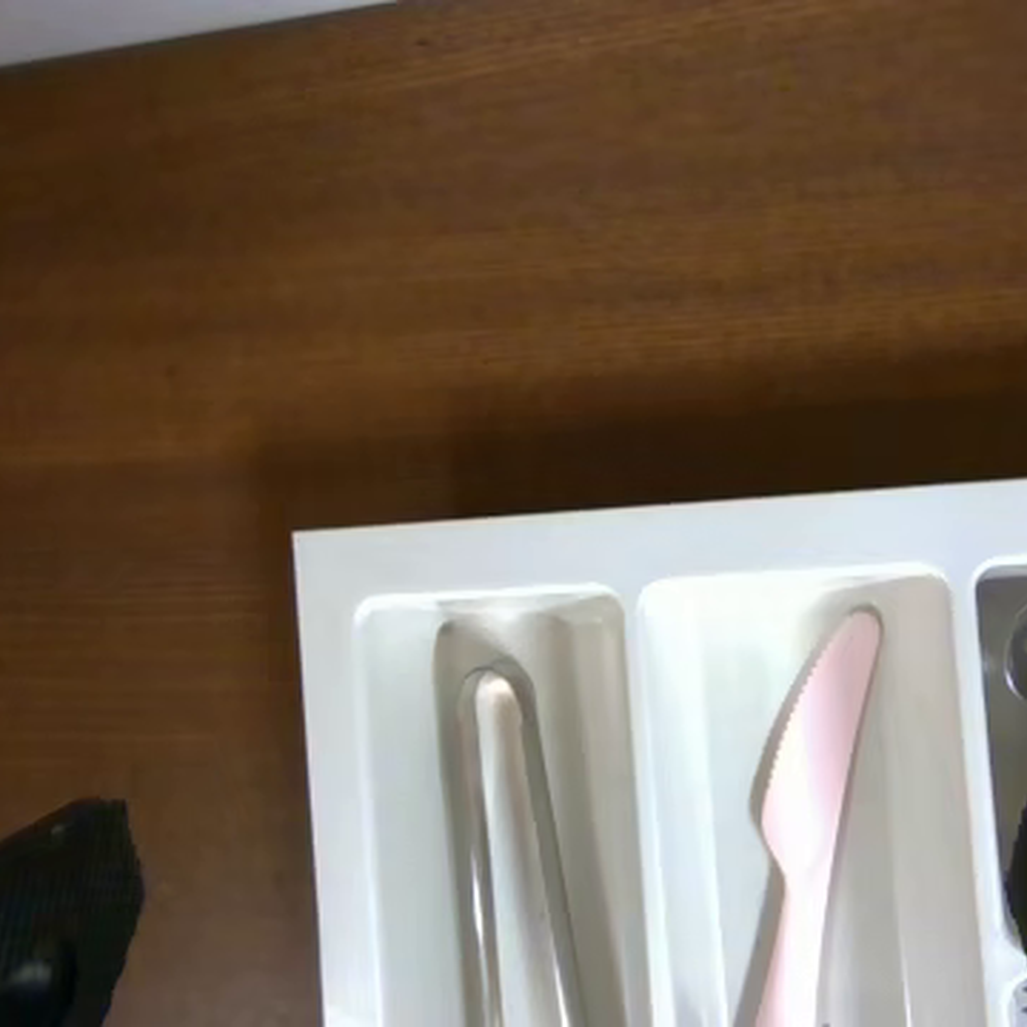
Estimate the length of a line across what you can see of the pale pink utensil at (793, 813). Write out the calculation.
Real size ≈ 2.3 cm
Opposite edges: (763, 808), (839, 822)
Size in the image = √((839 - 763)² + (822 - 808)²) = 77 px
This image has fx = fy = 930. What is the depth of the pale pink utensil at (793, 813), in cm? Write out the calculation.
Depth = focal length × real size / size in the image = 930 × 2.3 / 77 = 27.8 cm
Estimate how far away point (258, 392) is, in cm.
31.8
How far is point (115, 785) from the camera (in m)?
0.32
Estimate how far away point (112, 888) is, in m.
0.09
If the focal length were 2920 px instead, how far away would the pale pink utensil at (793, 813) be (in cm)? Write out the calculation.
Depth = focal length × real size / size in the image = 2920 × 2.3 / 77 = 87.2 cm
